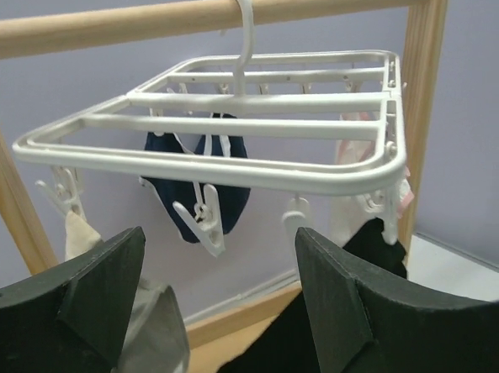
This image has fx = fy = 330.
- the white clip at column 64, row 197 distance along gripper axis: 0.105 meters
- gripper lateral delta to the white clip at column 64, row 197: 0.145 meters to the left
